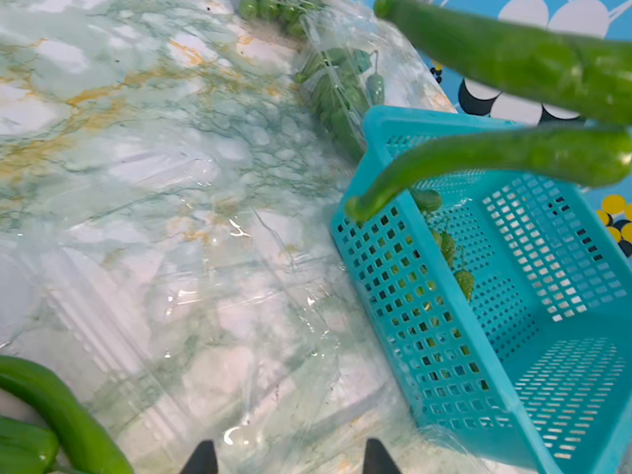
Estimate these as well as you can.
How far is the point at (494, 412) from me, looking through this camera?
About 0.240 metres

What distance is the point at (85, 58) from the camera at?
About 0.287 metres

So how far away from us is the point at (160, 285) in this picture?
About 0.242 metres

